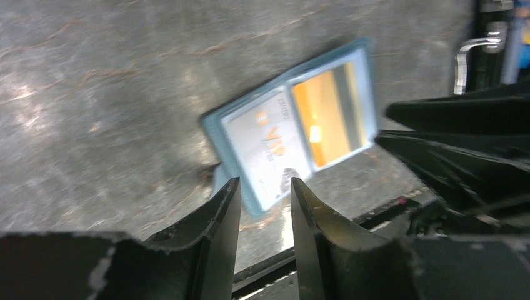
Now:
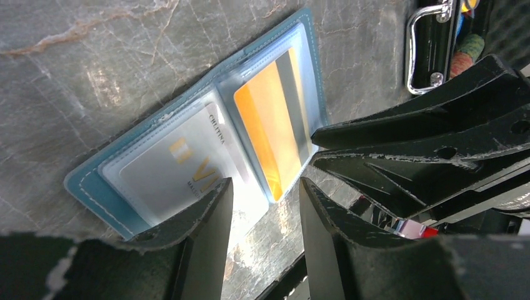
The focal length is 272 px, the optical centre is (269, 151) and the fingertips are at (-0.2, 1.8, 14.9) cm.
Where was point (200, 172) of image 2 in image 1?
[271, 135]
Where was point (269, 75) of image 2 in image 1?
[322, 79]
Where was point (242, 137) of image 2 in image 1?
[299, 117]
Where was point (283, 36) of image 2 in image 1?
[341, 54]
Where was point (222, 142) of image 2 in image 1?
[286, 118]
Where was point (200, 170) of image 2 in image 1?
[270, 134]
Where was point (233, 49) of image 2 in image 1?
[301, 60]
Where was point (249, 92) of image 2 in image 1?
[305, 88]
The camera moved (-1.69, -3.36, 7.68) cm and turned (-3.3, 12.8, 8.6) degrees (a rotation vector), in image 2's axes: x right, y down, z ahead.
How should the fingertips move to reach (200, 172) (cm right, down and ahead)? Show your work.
In image 1: (271, 135)
Lens distortion: small
Without the rotation = (271, 135) rotated by (3.3, -12.8, -8.6) degrees = (206, 123)
Parallax in y = 123 - 172 = -49 px
Pixels from centre = 123 - 151 = -28 px
Depth = (focal length * move down - pixels from centre * move ahead) / parallax = (272 * (-3.36) - (-28) * 7.68) / (-49) = (-913.92 - (-215.04)) / (-49) = -698.88 / (-49) = 14.3 cm
Right of the camera = (x - centre x) * depth / focal length = (200 - 269) * 14.3 / 272 = -3.6 cm
Down from the camera = (y - centre y) * depth / focal length = (172 - 151) * 14.3 / 272 = 1.1 cm
From the fingertips = (right, down, depth) - fingertips = (-3.6, 1.1, 14.3) - (-0.2, 1.8, 14.9) = (-3.4, -0.7, -0.6) cm
If I closed now, would that point be between the fingertips? maybe
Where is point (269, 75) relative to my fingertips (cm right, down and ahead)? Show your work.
In image 1: (322, 79)
Lens distortion: small
Without the rotation = (322, 79) rotated by (3.3, -12.8, -8.6) degrees = (249, 60)
Parallax in x = 249 - 269 = -20 px
Pixels from centre = 249 - 269 = -20 px
Depth = (focal length * move right - pixels from centre * move ahead) / parallax = (272 * (-1.69) - (-20) * 7.68) / (-20) = (-459.68 - (-153.6)) / (-20) = -306.08 / (-20) = 15.3 cm
Right of the camera = (x - centre x) * depth / focal length = (269 - 269) * 15.3 / 272 = 0.0 cm
Down from the camera = (y - centre y) * depth / focal length = (75 - 151) * 15.3 / 272 = -4.3 cm
From the fingertips = (right, down, depth) - fingertips = (0.0, -4.3, 15.3) - (-0.2, 1.8, 14.9) = (0.2, -6.1, 0.4) cm
If I closed now, would that point be between the fingertips? no
